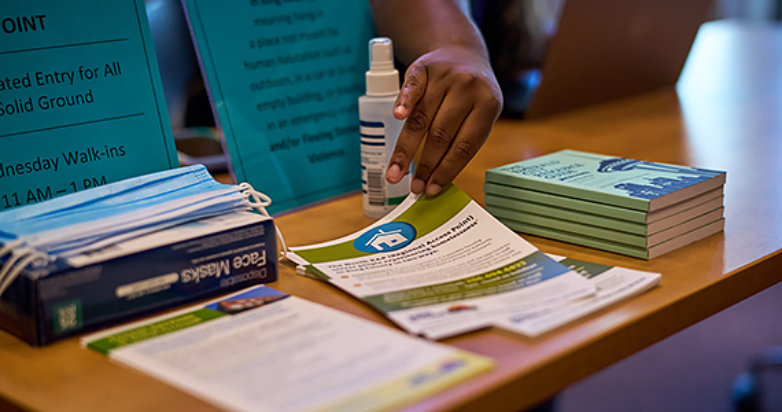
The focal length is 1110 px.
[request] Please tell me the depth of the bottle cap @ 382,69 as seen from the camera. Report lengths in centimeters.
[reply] 80.9
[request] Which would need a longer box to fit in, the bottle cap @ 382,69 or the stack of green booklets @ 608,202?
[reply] stack of green booklets
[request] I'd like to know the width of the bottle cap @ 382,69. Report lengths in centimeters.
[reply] 2.1
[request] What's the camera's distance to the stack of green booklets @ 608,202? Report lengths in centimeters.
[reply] 73.1
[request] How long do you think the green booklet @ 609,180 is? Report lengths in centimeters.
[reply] 16.0
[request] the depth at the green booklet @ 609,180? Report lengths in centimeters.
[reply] 76.0
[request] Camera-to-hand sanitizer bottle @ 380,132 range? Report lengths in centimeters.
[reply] 81.3
